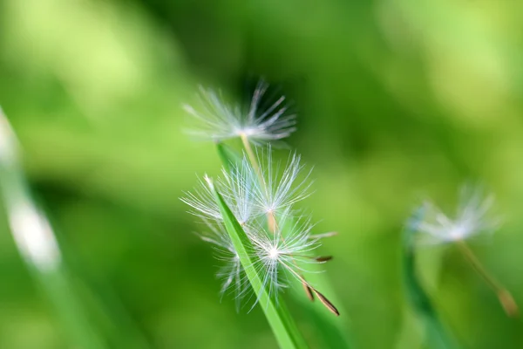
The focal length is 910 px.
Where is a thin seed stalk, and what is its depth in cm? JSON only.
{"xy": [490, 281], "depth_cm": 7.7}
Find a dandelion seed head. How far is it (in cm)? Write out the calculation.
Position in the image: (241, 120)
Edges: (184, 109), (295, 122)
Apparent span = √((295 − 184)² + (122 − 109)²) = 112 px
Actual span ≈ 1.1 cm
Depth = focal length × actual span / apparent span = 910 × 1.1 / 112 = 8.9 cm
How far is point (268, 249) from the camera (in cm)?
7.2
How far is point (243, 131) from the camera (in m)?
0.088
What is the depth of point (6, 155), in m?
0.109
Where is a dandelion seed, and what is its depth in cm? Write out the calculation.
Position in the image: (465, 231)
Edges: (431, 204), (516, 315)
Apparent span = √((516 − 431)² + (315 − 204)²) = 140 px
Actual span ≈ 1.4 cm
Depth = focal length × actual span / apparent span = 910 × 1.4 / 140 = 9.1 cm
